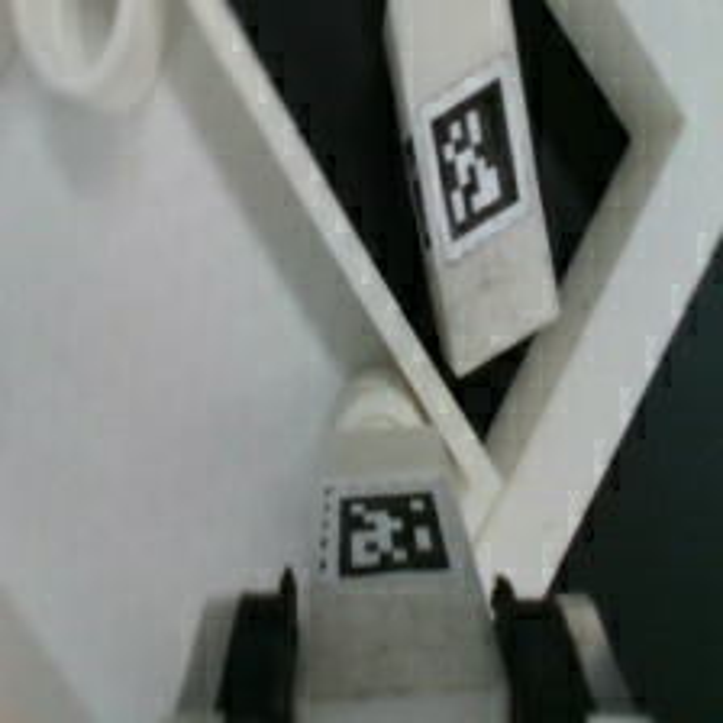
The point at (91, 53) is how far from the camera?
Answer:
The point at (91, 53) sits about 16.2 cm away.
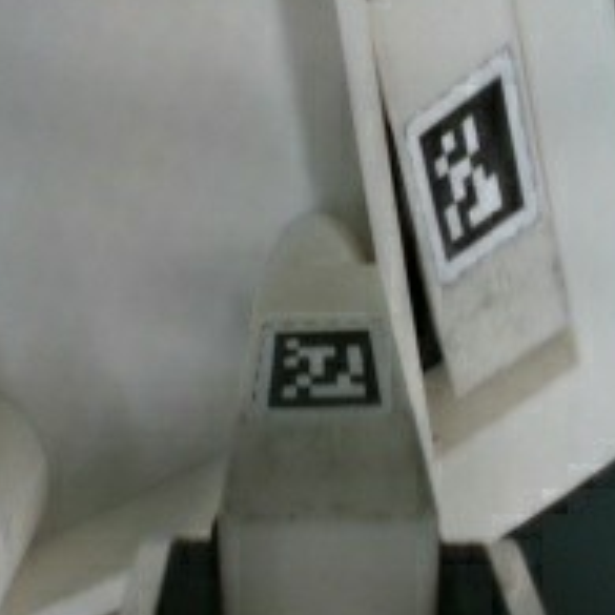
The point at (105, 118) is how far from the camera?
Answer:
The point at (105, 118) sits about 14.6 cm away.
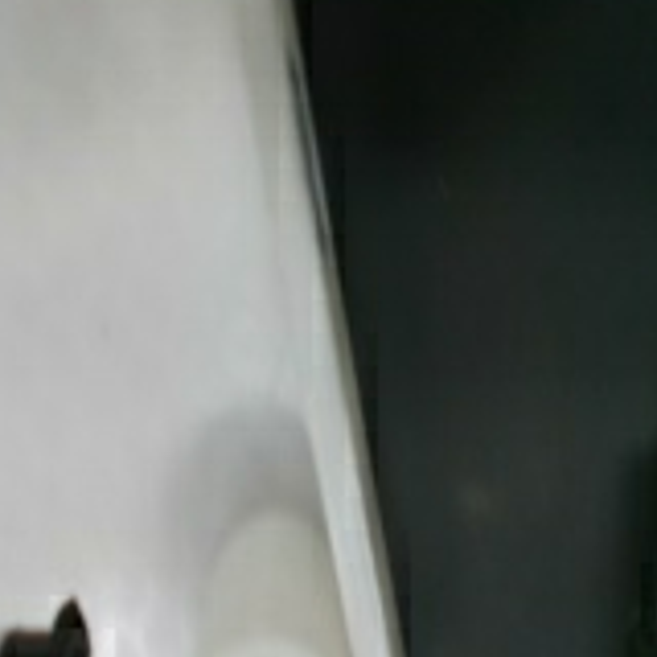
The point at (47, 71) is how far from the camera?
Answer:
The point at (47, 71) sits about 12.3 cm away.
